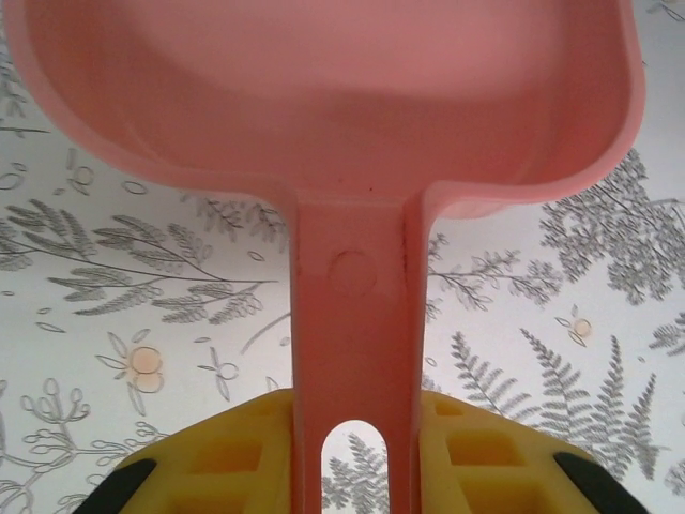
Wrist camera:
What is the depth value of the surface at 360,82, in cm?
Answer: about 10.9 cm
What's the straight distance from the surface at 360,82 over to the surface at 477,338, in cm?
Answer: about 11.1 cm
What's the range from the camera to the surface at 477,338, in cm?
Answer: about 16.9 cm
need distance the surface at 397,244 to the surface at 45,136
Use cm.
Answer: about 13.3 cm
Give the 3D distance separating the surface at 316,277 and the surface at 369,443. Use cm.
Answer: about 11.8 cm
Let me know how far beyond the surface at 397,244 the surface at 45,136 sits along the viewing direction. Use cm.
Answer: about 6.4 cm
